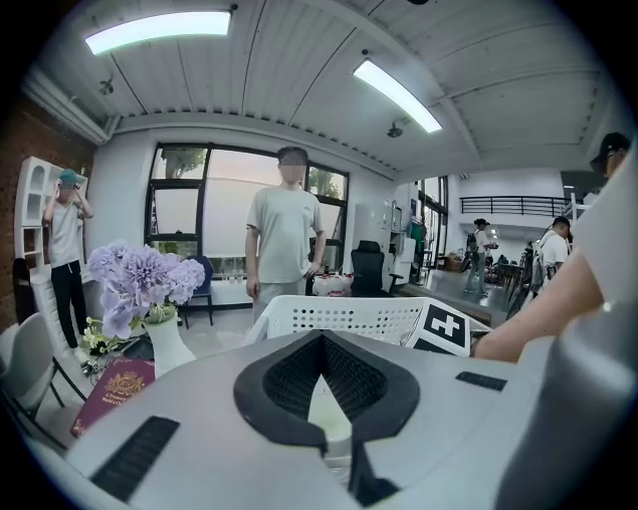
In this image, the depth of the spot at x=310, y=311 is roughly 29 centimeters.
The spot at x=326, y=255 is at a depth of 313 centimeters.
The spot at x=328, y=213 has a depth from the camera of 296 centimeters.
